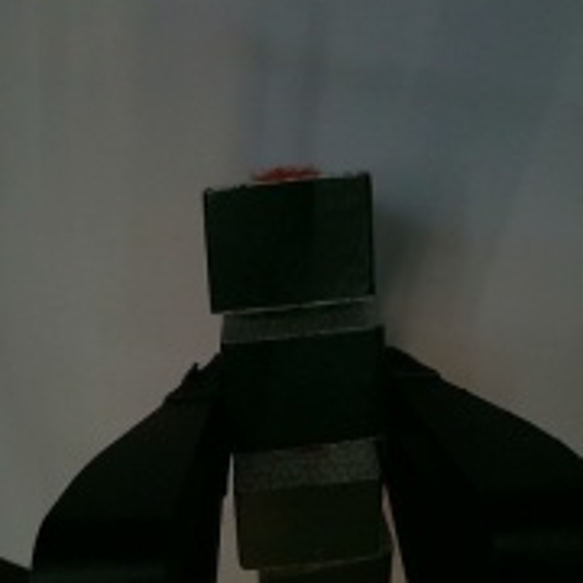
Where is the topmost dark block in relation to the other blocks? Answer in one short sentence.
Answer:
The topmost dark block is on top of the other blocks in the stack.
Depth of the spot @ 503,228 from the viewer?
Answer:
16.5cm
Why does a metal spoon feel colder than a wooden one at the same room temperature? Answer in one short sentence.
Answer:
Metal conducts heat away from your hand faster than wood does.
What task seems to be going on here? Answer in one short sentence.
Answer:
The gripper seems to be stacking blocks or taking them off a stack.
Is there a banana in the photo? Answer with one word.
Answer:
No
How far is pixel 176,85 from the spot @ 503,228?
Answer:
11.4cm
